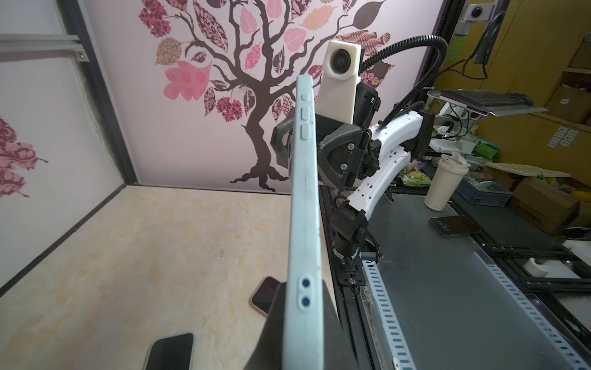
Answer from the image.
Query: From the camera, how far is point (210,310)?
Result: Roughly 17.4 in
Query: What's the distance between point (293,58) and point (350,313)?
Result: Roughly 27.1 in
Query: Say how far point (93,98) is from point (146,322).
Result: Roughly 26.9 in
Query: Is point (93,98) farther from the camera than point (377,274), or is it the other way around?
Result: Point (93,98)
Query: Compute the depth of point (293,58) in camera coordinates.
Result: Roughly 26.3 in
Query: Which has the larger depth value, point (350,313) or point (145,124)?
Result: Point (145,124)
